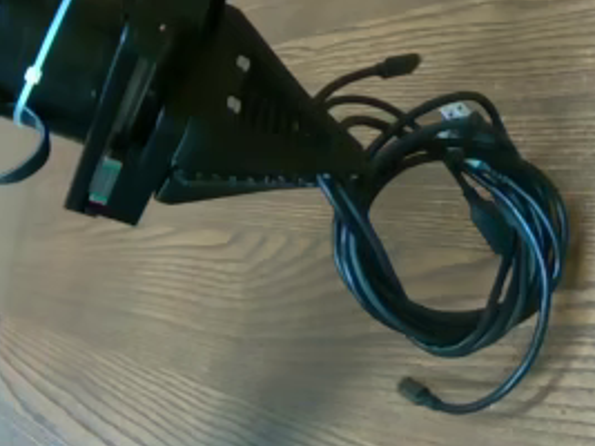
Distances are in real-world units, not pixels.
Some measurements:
Measured point to point, the spot at pixel (181,114) and the spot at pixel (446,199) are 22 centimetres apart.
Seen from the camera, the spot at pixel (446,199) lies at a depth of 43 centimetres.
The spot at pixel (181,114) is at a depth of 25 centimetres.
